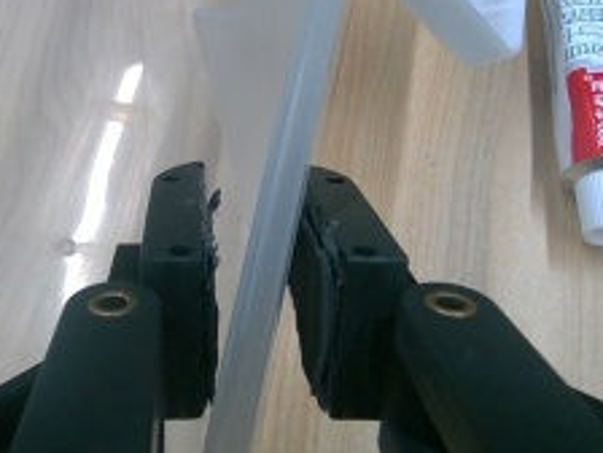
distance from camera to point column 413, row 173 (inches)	7.3
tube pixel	column 601, row 49
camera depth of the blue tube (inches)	No blue tube visible.
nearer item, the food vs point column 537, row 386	Food not found.
